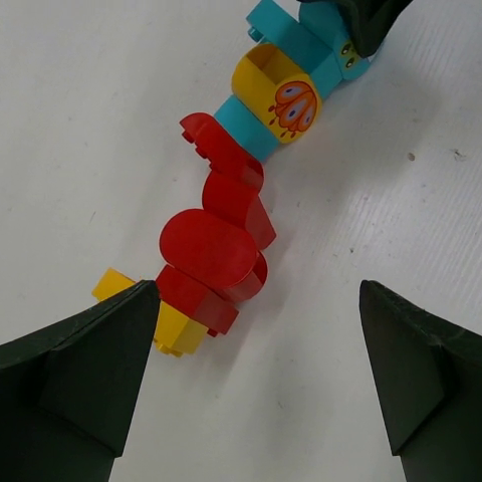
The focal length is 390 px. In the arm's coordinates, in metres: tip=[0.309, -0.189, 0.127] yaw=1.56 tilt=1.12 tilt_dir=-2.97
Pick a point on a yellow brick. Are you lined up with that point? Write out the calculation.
Yellow brick: pixel (173, 325)
Spot straight below the gripper: (324, 303)
Offset right in the image: about -0.069 m
Offset up in the image: about -0.014 m
Image right, in the arm's axes = (cos(yaw), sin(yaw)) = (cos(1.56), sin(1.56)) = (0.011, 1.000)
Image up, in the arm's axes = (-sin(yaw), cos(yaw)) = (-1.000, 0.011)
Move = offset right * image right + offset up * image up = -0.069 * (0.011, 1.000) + (-0.014) * (-1.000, 0.011) = (0.013, -0.069) m
Target = tip + move = (0.309, -0.189) + (0.013, -0.069) = (0.322, -0.258) m
Length of the move = sqrt(0.013^2 + (-0.069)^2) = 0.070 m
Lined up (within 0.02 m)? 0.070 >= 0.02, so no
